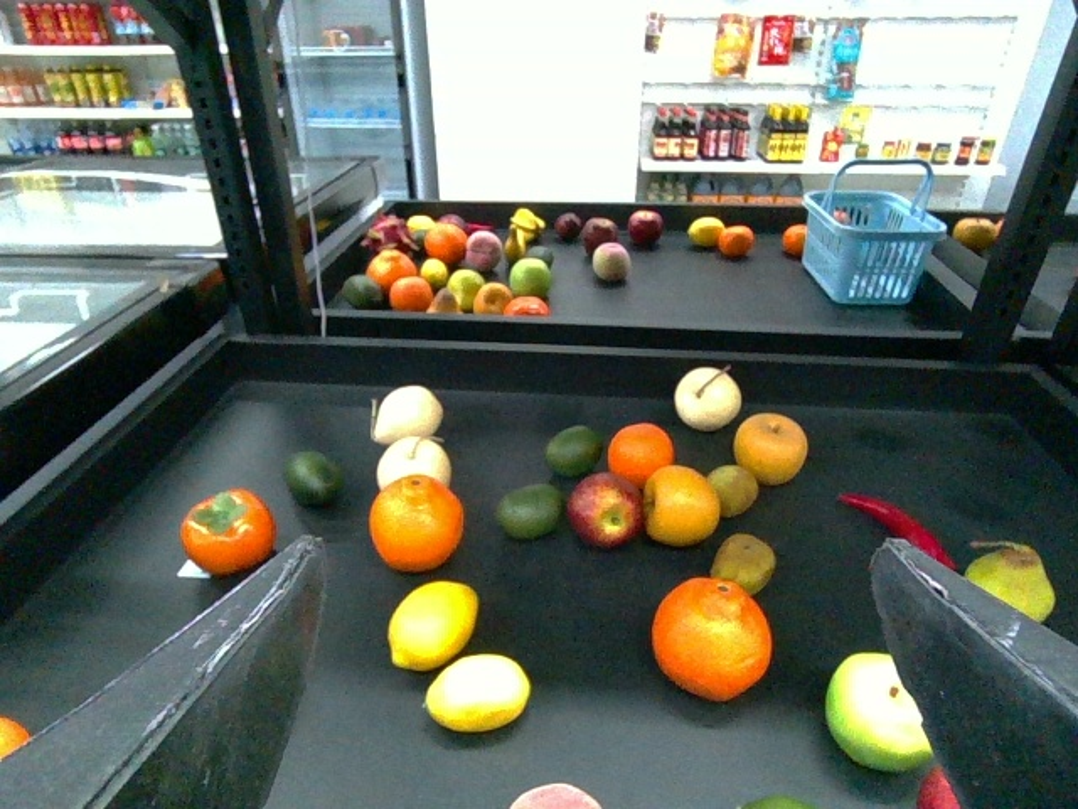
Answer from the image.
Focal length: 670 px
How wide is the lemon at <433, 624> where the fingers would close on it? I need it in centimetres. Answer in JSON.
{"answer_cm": 8.0}
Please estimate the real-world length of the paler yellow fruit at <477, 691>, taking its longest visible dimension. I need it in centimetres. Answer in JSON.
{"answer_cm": 8.7}
